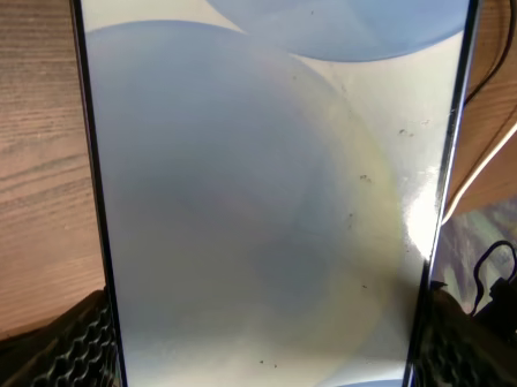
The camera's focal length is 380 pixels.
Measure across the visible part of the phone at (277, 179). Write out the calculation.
True size ≈ 7.8 cm
Opposite edges: (94, 179), (447, 179)
Size in pixels = 447 − 94 = 353 px
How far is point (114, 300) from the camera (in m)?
0.090
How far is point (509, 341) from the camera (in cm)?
31.1
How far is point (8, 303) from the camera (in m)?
0.304
